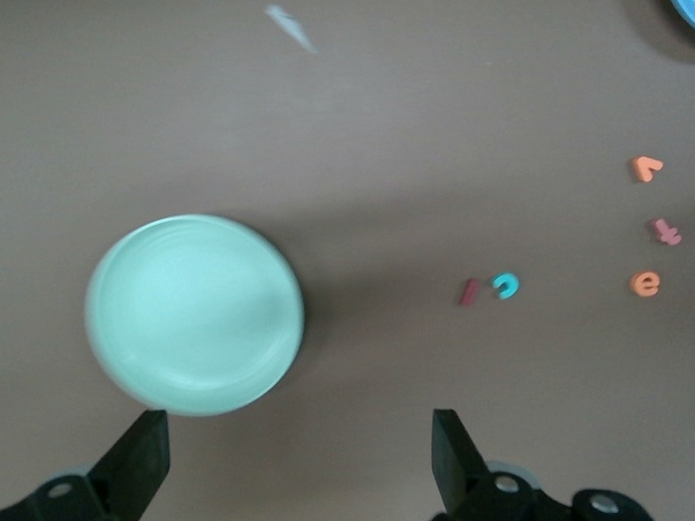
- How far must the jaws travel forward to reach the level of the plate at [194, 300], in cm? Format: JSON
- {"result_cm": 27.4}
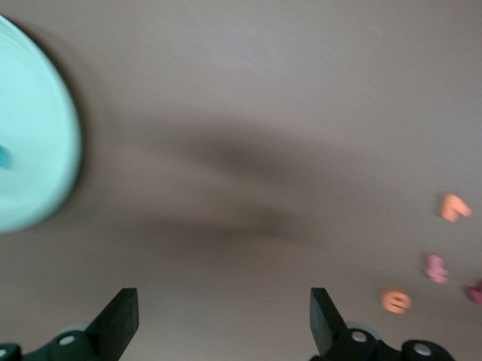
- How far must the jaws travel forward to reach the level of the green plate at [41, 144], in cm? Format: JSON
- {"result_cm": 10.9}
